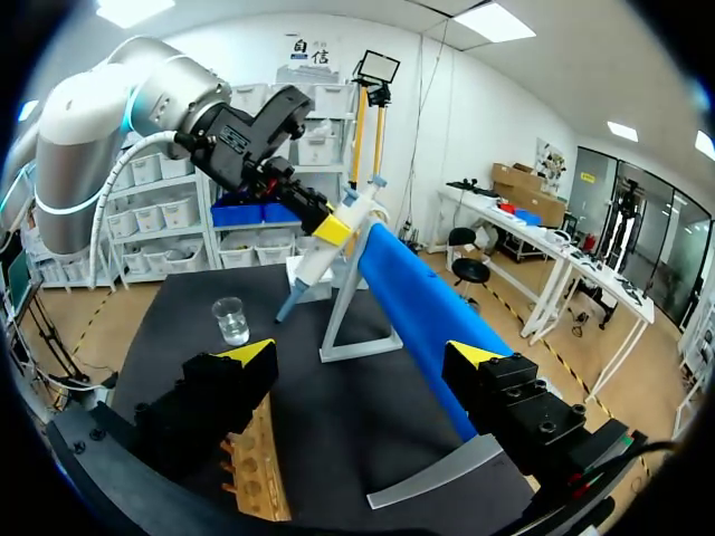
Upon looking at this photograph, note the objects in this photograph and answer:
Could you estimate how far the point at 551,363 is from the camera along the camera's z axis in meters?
1.203

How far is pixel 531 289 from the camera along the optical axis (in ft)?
6.956

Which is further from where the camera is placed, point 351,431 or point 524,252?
point 524,252

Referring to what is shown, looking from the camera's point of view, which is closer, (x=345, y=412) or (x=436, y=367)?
(x=436, y=367)

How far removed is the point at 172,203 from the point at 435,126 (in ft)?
8.925

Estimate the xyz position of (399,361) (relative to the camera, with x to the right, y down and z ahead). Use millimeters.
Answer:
(71, 195, 423)

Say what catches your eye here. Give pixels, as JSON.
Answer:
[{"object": "beaker", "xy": [230, 322]}]

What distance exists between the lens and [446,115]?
2.252m

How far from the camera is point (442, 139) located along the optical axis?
238.0 cm

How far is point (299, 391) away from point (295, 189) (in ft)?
1.069

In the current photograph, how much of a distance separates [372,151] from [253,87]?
132.1 cm

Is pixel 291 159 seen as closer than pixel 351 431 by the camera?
No

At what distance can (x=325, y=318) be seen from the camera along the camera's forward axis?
522 mm

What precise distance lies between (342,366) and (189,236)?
2120mm

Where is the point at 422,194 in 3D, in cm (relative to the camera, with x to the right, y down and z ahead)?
(71.2, -77.6, 264.8)

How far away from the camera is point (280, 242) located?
202.0 cm

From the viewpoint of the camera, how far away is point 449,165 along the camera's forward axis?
8.424 ft

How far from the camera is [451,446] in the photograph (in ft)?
0.855
